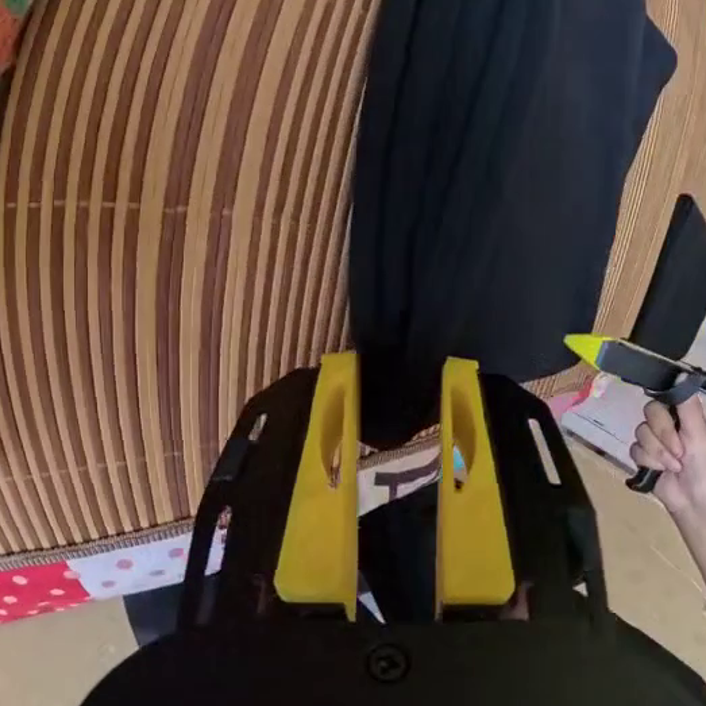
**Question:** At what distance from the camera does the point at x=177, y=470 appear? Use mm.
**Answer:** Approximately 222 mm.

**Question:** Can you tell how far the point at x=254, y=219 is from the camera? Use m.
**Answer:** Approximately 0.193 m.

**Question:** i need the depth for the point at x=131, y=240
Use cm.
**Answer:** Approximately 16.2 cm.

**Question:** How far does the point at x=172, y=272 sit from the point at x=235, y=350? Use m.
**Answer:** Approximately 0.059 m.

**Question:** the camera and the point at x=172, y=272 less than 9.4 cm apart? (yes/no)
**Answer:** No.

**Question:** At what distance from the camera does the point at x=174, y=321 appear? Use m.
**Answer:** Approximately 0.191 m.

